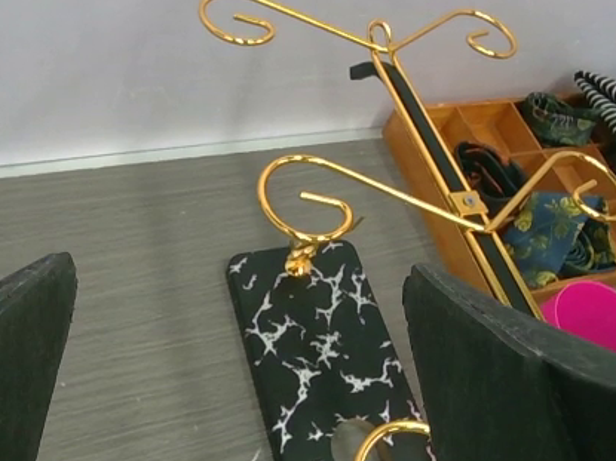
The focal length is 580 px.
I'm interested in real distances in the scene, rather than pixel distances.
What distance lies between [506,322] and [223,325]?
1.567 feet

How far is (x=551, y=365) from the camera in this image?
0.278 feet

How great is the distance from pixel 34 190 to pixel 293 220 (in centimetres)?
27.7

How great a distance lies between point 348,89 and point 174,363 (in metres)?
0.374

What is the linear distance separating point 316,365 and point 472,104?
41.4 cm

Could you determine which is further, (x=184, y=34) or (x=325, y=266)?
(x=325, y=266)

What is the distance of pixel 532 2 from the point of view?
67.2 cm

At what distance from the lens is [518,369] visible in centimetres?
9.2

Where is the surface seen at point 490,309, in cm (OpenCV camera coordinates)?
(3.3, 1.4, 11.1)

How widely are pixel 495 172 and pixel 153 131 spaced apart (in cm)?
38.5

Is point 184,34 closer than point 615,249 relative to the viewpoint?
Yes

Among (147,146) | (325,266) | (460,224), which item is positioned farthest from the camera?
(147,146)

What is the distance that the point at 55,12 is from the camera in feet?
1.517

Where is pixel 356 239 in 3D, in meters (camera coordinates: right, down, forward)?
(0.053, 0.009, 0.659)

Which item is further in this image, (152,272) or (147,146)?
(147,146)

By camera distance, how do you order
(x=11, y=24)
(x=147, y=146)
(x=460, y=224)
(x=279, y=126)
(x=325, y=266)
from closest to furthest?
(x=460, y=224), (x=11, y=24), (x=325, y=266), (x=147, y=146), (x=279, y=126)

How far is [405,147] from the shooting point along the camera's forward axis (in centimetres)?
71.6

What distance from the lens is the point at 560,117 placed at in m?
0.749

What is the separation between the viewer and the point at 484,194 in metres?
0.646

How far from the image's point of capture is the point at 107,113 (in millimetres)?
585

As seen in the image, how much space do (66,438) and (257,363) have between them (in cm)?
17.3

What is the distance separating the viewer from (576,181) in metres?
0.796

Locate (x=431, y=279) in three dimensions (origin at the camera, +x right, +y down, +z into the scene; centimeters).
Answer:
(2.7, 1.1, 13.3)
